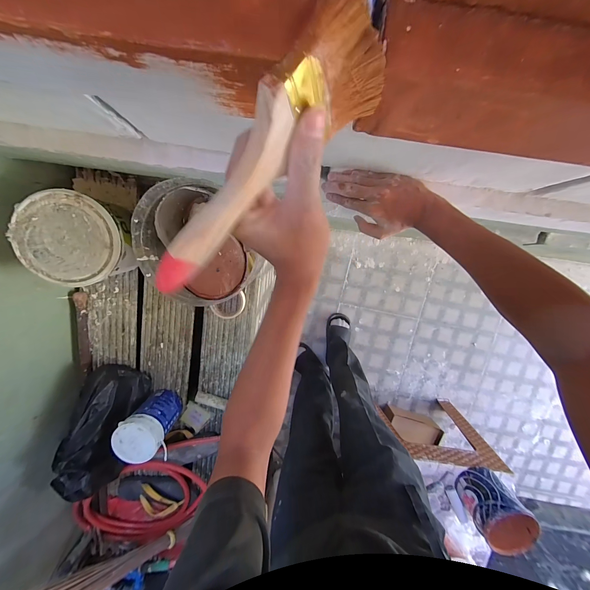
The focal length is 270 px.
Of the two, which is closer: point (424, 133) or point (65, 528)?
point (424, 133)

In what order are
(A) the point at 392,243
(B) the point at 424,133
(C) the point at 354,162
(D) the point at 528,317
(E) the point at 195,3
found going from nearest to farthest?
(E) the point at 195,3, (B) the point at 424,133, (D) the point at 528,317, (C) the point at 354,162, (A) the point at 392,243

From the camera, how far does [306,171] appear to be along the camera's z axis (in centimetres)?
16.9

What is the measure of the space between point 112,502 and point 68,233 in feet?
2.611

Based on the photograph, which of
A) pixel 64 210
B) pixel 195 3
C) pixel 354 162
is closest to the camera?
pixel 195 3

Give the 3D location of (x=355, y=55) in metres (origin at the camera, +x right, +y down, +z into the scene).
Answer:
(0.034, -0.136, 0.151)

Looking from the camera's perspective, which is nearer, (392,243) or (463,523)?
(463,523)

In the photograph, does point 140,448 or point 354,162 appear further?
point 140,448

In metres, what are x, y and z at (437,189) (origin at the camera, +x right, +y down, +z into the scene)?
(0.232, -0.171, 0.433)

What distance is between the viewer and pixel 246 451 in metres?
0.306

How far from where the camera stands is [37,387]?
601 millimetres

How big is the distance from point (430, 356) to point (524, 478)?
78.9 cm

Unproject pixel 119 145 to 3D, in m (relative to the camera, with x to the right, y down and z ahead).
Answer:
(-0.276, -0.234, 0.417)

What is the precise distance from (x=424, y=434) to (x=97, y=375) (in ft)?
4.206

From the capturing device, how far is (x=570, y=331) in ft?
0.801

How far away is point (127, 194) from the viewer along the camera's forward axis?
66.2cm

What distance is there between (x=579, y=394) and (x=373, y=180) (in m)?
0.338

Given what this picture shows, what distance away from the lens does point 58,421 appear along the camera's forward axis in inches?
26.00

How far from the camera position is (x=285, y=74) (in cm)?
13.2

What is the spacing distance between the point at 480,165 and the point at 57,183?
31.85 inches

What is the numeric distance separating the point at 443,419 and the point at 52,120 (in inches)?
65.93

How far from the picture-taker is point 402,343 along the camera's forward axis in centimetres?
128.1

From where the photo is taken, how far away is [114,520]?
790 mm
